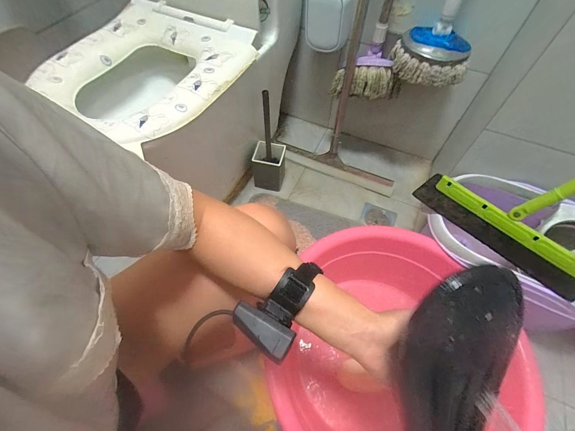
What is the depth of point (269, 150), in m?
0.79
